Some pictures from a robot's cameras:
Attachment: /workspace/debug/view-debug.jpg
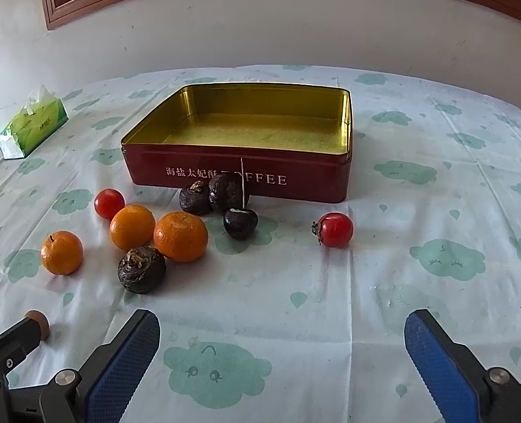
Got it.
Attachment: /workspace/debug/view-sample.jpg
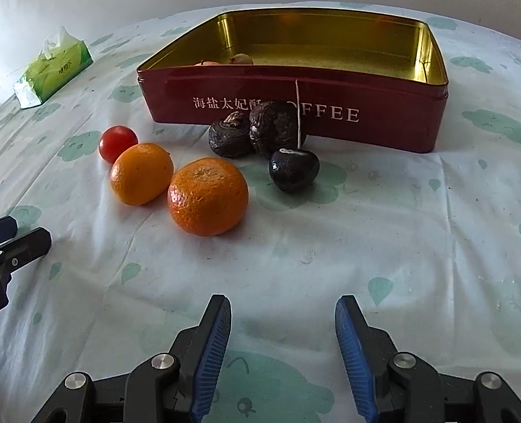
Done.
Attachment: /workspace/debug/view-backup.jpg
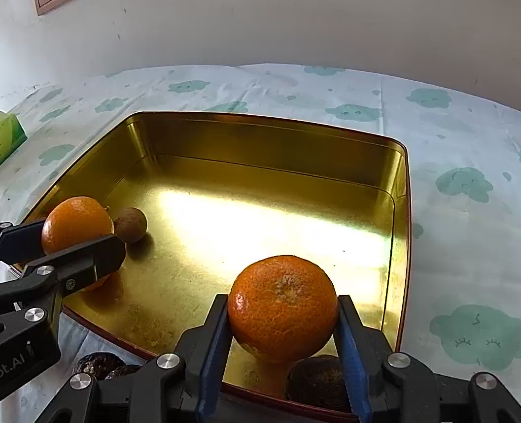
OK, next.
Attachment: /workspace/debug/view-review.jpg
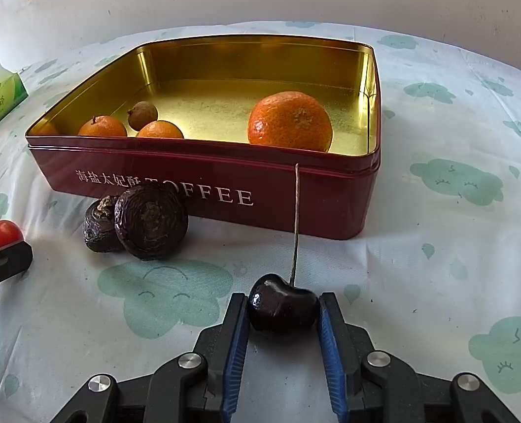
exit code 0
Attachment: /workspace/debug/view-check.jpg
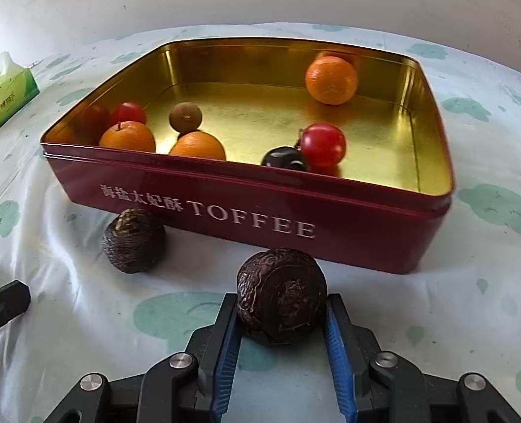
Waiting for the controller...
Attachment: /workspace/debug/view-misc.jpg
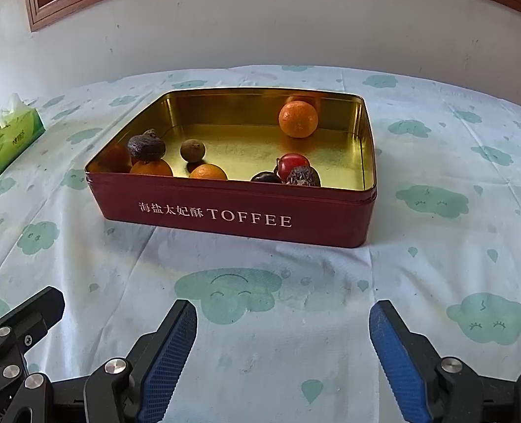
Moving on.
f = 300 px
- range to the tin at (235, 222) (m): 0.219
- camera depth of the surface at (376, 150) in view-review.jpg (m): 0.117
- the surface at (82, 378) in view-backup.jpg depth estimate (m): 0.064
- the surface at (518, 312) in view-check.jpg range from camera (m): 0.107
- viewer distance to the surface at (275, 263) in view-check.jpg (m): 0.108
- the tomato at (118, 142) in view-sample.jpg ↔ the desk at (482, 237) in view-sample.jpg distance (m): 0.244
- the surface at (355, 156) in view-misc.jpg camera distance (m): 0.300
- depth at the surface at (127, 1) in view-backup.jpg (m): 0.532
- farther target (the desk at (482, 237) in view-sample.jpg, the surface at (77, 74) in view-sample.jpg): surface at (77, 74) in view-sample.jpg
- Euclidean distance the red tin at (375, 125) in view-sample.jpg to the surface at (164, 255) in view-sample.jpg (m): 0.149
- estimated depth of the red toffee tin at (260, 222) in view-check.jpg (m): 0.135
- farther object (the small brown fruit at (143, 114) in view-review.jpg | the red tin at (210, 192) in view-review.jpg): small brown fruit
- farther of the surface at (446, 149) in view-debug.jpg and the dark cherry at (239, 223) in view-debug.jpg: surface at (446, 149) in view-debug.jpg
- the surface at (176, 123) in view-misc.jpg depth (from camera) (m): 0.372
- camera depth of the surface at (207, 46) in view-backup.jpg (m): 0.568
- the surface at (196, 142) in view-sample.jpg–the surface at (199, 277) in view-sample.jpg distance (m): 0.112
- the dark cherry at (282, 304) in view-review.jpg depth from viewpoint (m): 0.106
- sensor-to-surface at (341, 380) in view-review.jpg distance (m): 0.066
